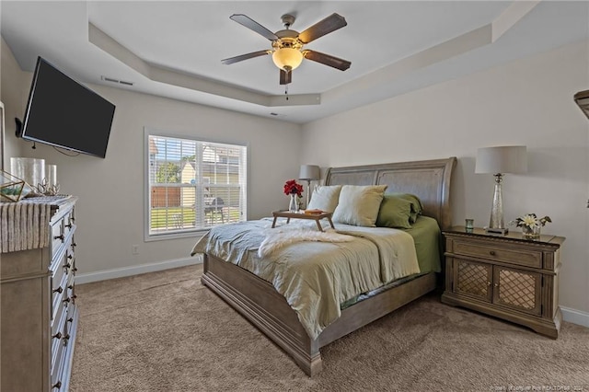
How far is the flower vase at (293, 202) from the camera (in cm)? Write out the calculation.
Endpoints: (293, 193), (293, 212)
Actual span ≈ 21.9 cm
Span in pixels = 212 - 193 = 19 px
Focal length ≈ 270 px
Distance from the camera = focal length · actual span / span in pixels = 270 · 21.9 / 19 = 311.2 cm
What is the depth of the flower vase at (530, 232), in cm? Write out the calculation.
Endpoints: (521, 228), (541, 228)
Actual span ≈ 17.7 cm
Span in pixels = 541 - 521 = 20 px
Distance from the camera = focal length · actual span / span in pixels = 270 · 17.7 / 20 = 238.9 cm
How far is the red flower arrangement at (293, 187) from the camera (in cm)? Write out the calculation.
Endpoints: (283, 187), (302, 187)
Actual span ≈ 22.6 cm
Span in pixels = 302 - 283 = 19 px
Distance from the camera = focal length · actual span / span in pixels = 270 · 22.6 / 19 = 321.2 cm
